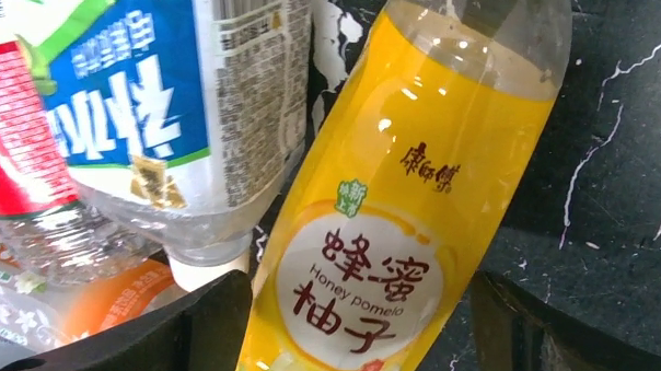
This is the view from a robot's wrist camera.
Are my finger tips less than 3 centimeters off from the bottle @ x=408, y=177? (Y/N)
N
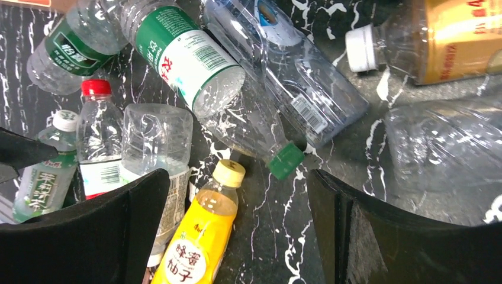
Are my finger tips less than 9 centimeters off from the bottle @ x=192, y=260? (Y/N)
N
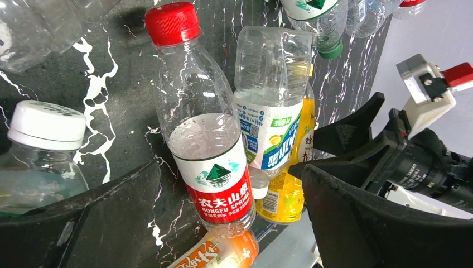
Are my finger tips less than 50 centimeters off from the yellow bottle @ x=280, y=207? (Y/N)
Y
